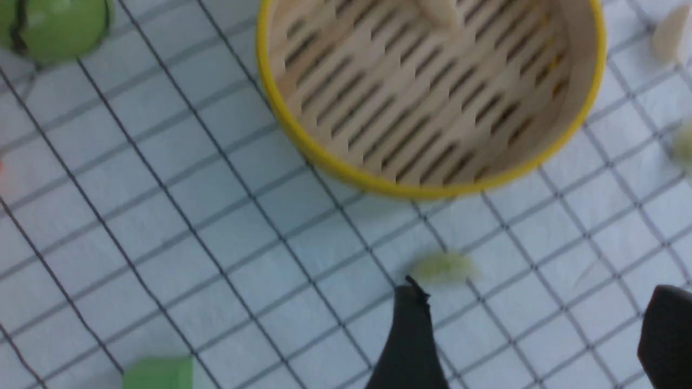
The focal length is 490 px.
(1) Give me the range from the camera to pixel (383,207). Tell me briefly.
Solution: Depth: 14.1in.
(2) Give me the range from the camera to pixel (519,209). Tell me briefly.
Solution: Depth: 14.5in.
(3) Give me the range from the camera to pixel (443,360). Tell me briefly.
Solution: Depth: 13.9in.
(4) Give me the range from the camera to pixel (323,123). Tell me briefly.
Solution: Depth: 13.3in.
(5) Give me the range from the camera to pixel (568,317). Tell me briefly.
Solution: Depth: 14.3in.
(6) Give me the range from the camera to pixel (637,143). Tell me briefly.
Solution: Depth: 15.1in.
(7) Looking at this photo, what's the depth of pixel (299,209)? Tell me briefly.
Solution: I'd say 13.8in.
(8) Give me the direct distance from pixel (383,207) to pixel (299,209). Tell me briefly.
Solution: Best guess: 2.4in.
